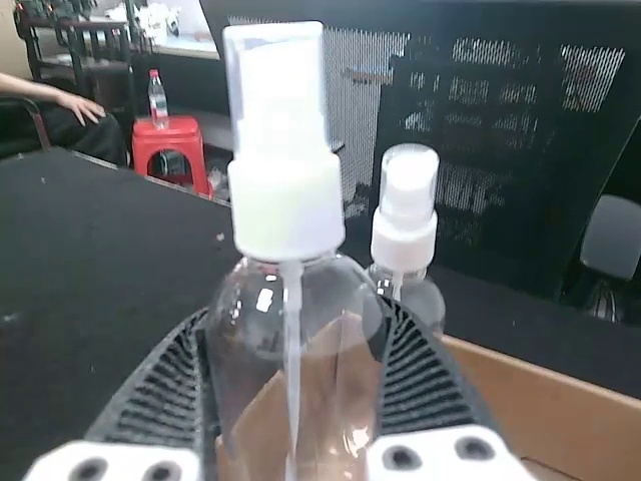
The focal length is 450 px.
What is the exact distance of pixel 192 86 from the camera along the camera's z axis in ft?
7.73

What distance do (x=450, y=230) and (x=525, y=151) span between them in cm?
12.1

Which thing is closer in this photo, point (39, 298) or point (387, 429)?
point (387, 429)

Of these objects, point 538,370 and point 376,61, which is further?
point 376,61

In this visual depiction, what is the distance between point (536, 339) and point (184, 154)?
5.526 feet

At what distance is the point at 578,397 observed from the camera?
0.633 ft

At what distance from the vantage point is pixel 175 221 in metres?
0.40

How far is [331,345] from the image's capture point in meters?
0.10

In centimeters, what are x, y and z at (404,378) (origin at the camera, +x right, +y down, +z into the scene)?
(1.8, 2.9, 9.1)

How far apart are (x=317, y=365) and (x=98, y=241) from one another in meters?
0.33

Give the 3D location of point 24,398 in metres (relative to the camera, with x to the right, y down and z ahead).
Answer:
(-0.153, 0.085, 0.239)

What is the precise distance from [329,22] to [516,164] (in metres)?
0.23

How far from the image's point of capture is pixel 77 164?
50.6cm

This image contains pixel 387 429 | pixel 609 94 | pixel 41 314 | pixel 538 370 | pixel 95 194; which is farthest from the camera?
pixel 95 194

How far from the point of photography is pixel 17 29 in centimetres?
192.1

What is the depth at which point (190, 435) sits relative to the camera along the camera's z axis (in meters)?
0.08

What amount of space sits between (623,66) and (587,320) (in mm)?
201

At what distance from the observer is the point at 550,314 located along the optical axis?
0.32 meters

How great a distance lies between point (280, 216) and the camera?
0.313 ft

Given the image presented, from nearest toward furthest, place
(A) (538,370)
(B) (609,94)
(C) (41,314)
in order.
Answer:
(A) (538,370) → (C) (41,314) → (B) (609,94)

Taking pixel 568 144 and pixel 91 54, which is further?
pixel 91 54

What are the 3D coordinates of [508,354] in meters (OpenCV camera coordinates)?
(0.119, 0.073, 0.280)

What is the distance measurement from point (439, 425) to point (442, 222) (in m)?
0.45
